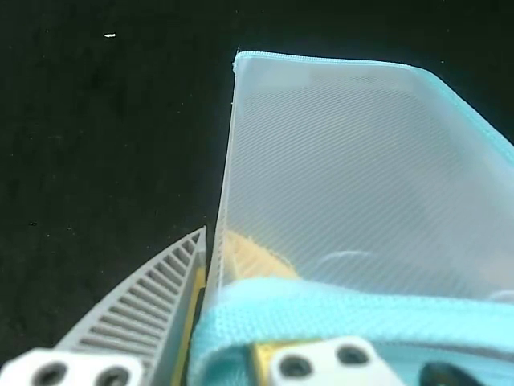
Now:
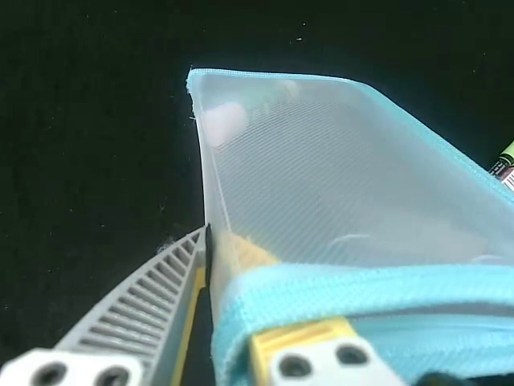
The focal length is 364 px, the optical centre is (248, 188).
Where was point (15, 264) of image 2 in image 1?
[125, 225]
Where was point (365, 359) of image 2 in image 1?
on the gripper
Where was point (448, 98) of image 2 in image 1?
out of view
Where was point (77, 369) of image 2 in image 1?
on the gripper
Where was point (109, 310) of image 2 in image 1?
on the gripper
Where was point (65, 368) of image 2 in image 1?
on the gripper
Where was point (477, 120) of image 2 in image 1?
out of view
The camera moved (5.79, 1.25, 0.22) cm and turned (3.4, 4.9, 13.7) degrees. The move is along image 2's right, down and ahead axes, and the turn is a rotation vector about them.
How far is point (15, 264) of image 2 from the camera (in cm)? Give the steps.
In image 1: (125, 225)
Lens distortion: small
With the camera's turn undone = (125, 225) rotated by (-3.4, -4.9, -13.7) degrees = (104, 282)
Parallax in x = 104 - 15 = 89 px
Pixels from centre = 104 - 248 = -144 px
Depth = (focal length * move right - pixels from centre * move ahead) / parallax = (364 * 5.79 - (-144) * 0.22) / 89 = (2107.56 - (-31.68)) / 89 = 2139.24 / 89 = 24.0 cm
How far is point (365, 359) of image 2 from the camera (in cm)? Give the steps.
In image 1: it moves with the camera, so can't triangulate
Depth ≈ 7.3 cm
